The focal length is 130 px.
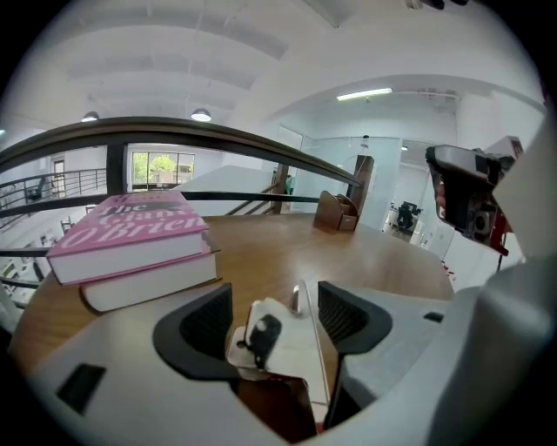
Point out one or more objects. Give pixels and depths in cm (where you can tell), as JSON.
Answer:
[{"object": "pink book", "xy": [130, 231]}, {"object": "small wooden box", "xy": [335, 212], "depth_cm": 46.2}]

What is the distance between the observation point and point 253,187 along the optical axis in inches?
77.87

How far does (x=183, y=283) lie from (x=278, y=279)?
0.124 m

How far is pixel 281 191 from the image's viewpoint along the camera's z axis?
2245mm

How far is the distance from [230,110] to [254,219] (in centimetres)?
582.9

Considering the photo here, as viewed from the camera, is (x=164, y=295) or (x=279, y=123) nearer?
(x=164, y=295)

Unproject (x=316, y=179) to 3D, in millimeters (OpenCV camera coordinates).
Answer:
(1139, -1278, 3731)

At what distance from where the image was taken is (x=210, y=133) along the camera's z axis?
1.109 ft

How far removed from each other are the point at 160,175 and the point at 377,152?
857.2cm

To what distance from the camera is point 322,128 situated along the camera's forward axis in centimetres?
341.0

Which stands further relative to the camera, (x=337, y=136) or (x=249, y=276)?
(x=337, y=136)

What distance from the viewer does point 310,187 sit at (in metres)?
3.927

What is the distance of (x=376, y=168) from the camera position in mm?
2525

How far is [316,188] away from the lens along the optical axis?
375.8 cm

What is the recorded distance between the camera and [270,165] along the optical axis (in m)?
3.193

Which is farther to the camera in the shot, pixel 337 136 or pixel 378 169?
pixel 337 136

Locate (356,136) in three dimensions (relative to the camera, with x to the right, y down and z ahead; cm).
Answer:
(199.8, -218.6, 271.2)

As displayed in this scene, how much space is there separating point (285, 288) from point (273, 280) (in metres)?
0.020
